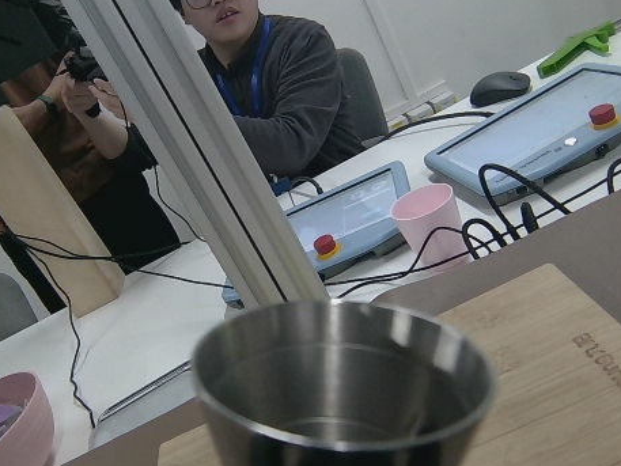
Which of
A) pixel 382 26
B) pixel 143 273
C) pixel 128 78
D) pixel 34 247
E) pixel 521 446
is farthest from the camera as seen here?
pixel 382 26

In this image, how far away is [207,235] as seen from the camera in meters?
0.476

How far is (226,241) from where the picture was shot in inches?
18.89

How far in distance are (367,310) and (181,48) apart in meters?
0.241

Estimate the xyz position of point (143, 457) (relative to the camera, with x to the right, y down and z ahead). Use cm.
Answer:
(-13.9, 18.6, 52.2)

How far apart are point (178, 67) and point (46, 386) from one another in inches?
28.40

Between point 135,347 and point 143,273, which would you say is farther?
point 143,273

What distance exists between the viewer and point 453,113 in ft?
3.681

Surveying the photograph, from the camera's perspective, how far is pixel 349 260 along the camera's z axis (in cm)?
83.0

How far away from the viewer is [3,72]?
986 millimetres

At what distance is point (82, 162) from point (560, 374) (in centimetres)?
127.8

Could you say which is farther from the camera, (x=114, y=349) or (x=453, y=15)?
(x=453, y=15)

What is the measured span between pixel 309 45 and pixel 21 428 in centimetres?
83.2

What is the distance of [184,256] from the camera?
1.193m

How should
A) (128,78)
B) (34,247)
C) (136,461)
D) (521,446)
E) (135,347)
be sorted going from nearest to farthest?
(521,446) < (128,78) < (136,461) < (135,347) < (34,247)

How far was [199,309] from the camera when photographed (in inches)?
38.05

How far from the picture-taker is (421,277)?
2.455 feet

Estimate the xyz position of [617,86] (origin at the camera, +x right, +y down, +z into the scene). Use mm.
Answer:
(417, -200, 883)

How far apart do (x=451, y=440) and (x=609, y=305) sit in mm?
281

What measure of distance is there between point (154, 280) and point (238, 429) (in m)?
1.005

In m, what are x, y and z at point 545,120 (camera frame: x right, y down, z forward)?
(0.327, -0.158, 0.899)

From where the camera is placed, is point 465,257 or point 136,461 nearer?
point 136,461

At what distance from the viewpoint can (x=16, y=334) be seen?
1.243 metres
